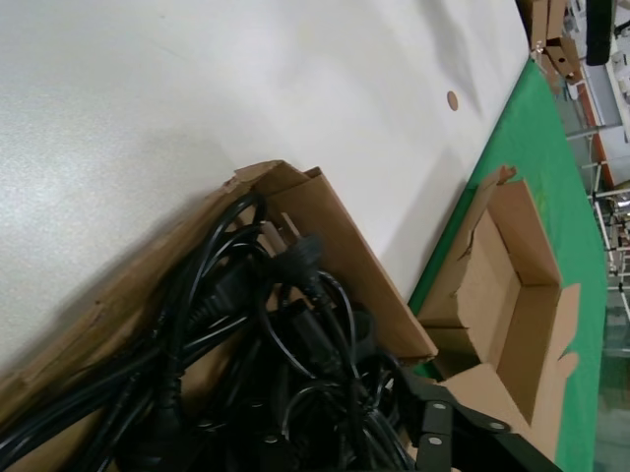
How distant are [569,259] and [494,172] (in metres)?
0.420

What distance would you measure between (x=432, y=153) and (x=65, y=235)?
376 millimetres

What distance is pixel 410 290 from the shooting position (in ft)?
1.240

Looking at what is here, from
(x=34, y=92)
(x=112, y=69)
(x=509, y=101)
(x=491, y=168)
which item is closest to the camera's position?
(x=34, y=92)

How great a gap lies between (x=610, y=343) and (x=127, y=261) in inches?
202.44

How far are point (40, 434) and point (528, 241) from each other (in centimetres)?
53.2

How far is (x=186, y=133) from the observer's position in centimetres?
23.3

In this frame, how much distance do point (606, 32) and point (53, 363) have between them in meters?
0.568

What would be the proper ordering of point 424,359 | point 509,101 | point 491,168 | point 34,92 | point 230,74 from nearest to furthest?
point 34,92, point 230,74, point 424,359, point 491,168, point 509,101

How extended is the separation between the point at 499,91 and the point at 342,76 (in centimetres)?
40.1

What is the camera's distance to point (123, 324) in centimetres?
19.2

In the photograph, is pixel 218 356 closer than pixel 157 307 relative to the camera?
No

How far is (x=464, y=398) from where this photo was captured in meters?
0.310

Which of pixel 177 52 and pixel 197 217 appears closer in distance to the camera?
pixel 197 217

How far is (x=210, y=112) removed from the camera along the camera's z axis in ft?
0.807

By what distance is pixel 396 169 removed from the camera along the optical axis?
387mm

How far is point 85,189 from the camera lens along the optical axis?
19.0cm

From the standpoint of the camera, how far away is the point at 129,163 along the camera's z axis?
0.679ft

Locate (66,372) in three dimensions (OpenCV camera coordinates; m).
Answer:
(-0.108, 0.058, 0.164)

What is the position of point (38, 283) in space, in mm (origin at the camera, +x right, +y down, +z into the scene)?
(-126, 21, 173)

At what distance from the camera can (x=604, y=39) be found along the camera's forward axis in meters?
0.426

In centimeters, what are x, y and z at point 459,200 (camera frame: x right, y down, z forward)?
(17.4, -4.7, 47.2)

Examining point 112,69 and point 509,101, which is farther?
point 509,101
